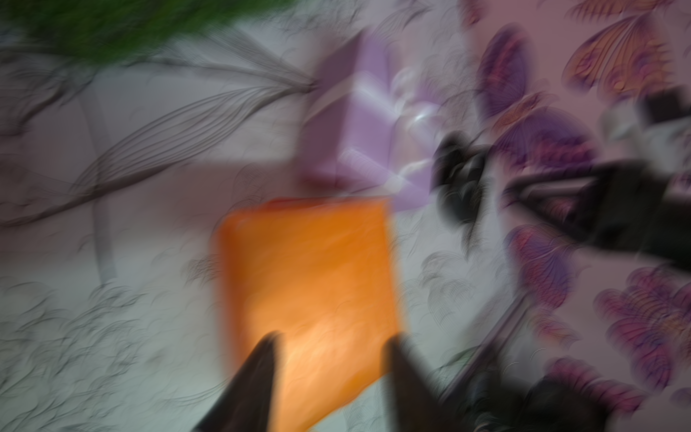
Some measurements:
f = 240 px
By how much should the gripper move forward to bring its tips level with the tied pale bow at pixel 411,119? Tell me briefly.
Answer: I'd say 7.3in.
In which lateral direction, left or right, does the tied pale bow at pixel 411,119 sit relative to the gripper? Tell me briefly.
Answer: That's right.
